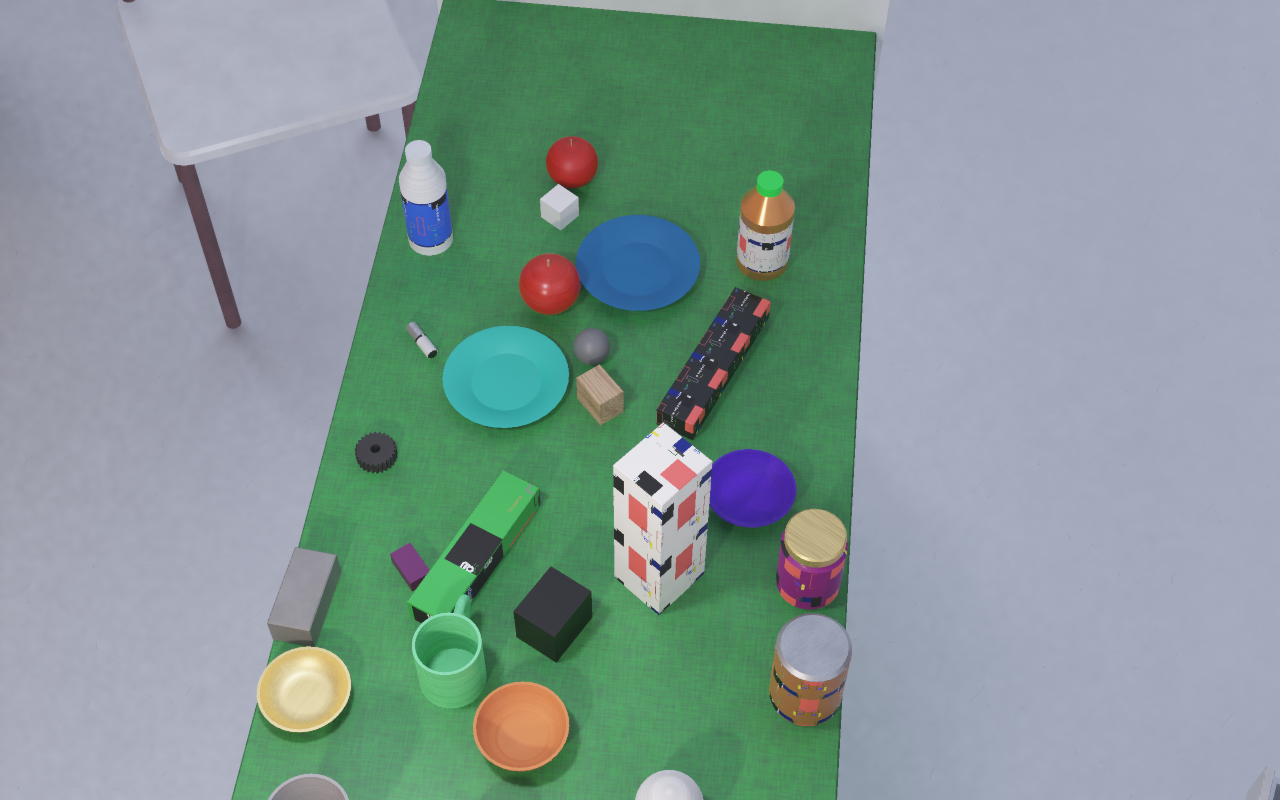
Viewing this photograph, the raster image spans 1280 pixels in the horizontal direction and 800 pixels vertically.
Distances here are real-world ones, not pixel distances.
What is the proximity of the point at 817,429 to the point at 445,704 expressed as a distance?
526 millimetres

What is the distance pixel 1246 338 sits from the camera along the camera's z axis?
313.0 centimetres

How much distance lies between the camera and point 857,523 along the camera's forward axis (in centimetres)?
290.0

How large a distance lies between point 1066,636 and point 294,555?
145.2 cm

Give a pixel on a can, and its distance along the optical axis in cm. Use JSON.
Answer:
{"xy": [810, 669], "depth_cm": 165.3}

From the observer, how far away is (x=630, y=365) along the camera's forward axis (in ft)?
6.550

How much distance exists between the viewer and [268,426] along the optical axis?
300.6 cm

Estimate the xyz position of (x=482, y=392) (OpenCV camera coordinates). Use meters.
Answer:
(-0.180, -0.009, 1.968)

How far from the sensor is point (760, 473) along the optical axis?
190.6 centimetres

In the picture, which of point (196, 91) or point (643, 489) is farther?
point (196, 91)

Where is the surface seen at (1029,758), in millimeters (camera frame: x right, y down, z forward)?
(602, 554, 2658)

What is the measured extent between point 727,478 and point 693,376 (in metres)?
0.128

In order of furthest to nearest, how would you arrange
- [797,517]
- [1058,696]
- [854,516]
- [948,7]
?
[948,7], [854,516], [1058,696], [797,517]

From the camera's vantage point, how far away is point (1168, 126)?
11.272 feet

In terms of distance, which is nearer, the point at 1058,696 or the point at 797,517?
the point at 797,517

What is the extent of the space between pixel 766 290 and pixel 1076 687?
104.0cm

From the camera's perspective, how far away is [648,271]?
81.59 inches

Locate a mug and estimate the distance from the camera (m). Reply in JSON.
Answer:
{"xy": [450, 657], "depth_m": 1.775}

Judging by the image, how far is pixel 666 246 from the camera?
2091 millimetres
